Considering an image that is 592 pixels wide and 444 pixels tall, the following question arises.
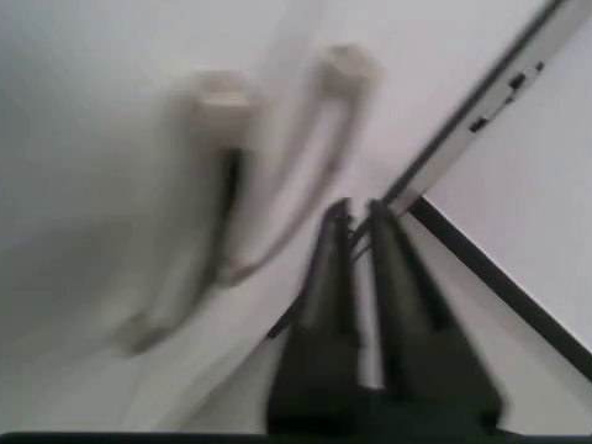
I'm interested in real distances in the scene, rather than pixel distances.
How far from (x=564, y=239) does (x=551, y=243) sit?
0.026 meters

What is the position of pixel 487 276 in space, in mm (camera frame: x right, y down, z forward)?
(469, 135, 962)

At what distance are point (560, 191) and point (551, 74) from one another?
0.248 m

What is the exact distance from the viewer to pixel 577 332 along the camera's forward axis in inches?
34.50

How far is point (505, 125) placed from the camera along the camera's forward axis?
0.850 metres

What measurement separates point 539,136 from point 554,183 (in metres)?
0.109

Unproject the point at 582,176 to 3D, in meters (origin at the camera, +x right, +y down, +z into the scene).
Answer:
(0.606, -0.096, 0.814)

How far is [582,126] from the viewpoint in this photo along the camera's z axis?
2.572ft

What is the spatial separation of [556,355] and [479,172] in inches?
17.62

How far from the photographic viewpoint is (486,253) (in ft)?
3.183

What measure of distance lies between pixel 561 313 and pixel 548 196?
27.9 centimetres

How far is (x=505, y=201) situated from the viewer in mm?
913

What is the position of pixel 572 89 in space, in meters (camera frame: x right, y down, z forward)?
(0.552, -0.265, 0.771)

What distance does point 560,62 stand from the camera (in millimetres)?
765

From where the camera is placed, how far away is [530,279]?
930 millimetres

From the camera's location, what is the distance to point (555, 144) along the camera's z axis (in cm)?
81.9

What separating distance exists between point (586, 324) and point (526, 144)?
1.440ft

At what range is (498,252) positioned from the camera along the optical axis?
3.144 ft
